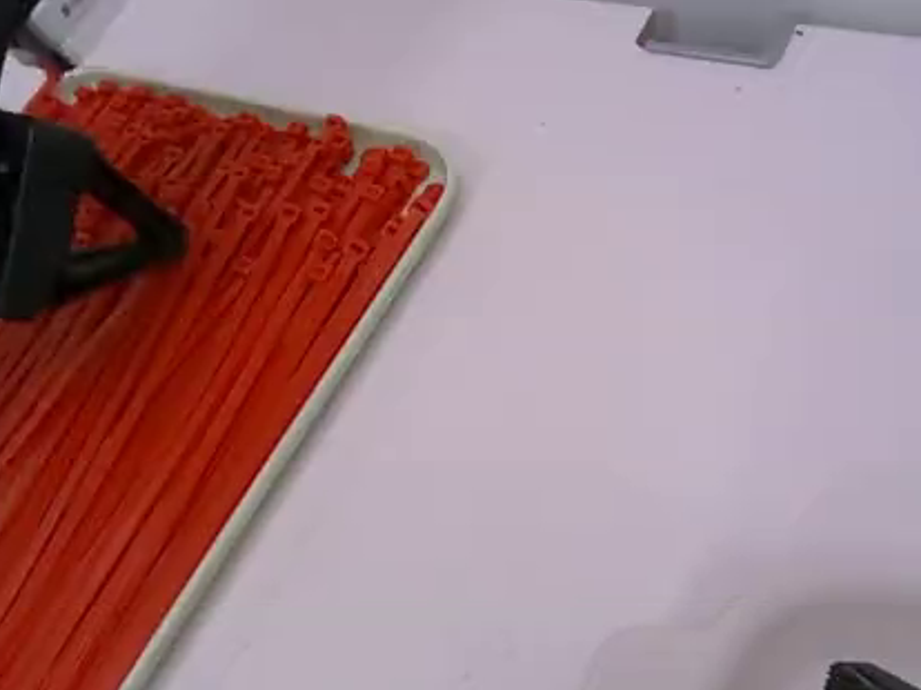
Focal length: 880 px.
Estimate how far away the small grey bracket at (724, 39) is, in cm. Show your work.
True span ≈ 6.5 cm
Endpoints: (642, 32), (786, 45)
Span in pixels = sqrt((786 - 642)^2 + (45 - 32)^2) = 145 px
Distance = focal length * true span / span in pixels = 880 * 6.5 / 145 = 39.4 cm
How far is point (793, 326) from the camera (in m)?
0.309
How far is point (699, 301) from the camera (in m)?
0.325
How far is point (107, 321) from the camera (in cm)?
37.6
